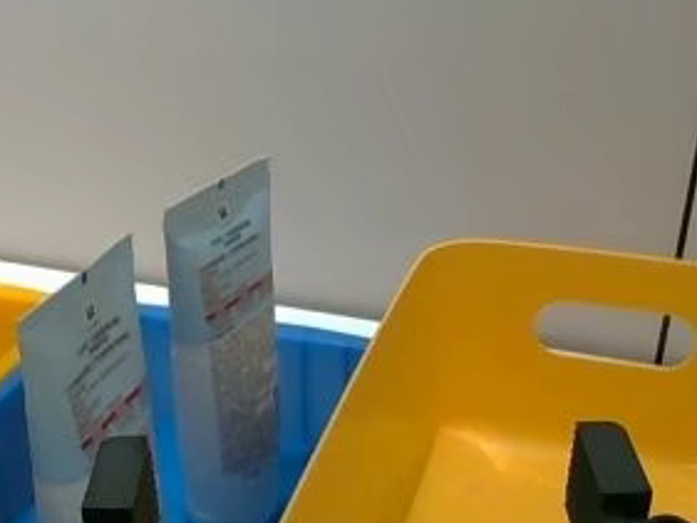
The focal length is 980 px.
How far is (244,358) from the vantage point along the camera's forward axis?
426 millimetres

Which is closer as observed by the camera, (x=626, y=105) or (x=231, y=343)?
(x=231, y=343)

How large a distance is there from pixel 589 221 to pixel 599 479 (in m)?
0.462

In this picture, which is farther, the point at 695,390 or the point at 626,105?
the point at 626,105

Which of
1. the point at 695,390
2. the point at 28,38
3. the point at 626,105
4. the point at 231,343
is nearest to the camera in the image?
the point at 231,343

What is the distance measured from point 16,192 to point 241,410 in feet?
1.181

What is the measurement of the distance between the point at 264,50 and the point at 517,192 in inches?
7.06

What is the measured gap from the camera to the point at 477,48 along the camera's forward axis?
58.2 cm

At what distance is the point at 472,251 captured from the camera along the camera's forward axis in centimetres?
50.1

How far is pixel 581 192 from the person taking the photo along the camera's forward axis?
0.603m

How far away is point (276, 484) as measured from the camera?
46.9 centimetres

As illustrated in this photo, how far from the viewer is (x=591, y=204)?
605mm

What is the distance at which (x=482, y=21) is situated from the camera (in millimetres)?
575

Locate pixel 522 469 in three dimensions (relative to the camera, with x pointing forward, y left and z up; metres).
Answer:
(0.515, -0.093, -0.112)

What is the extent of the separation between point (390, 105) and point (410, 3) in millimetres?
62

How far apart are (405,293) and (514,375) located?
104 mm

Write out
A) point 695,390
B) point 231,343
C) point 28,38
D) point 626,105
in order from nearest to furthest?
1. point 231,343
2. point 695,390
3. point 626,105
4. point 28,38

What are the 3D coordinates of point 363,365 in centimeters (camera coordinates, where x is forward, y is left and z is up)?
(38.6, -0.6, -4.2)

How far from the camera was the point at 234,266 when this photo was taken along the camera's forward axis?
40.8 centimetres

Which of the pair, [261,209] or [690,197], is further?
[690,197]

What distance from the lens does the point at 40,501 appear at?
1.029 ft

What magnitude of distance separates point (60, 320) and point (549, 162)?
1.223 ft

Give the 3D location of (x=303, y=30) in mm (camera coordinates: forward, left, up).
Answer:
(604, 27, 139)
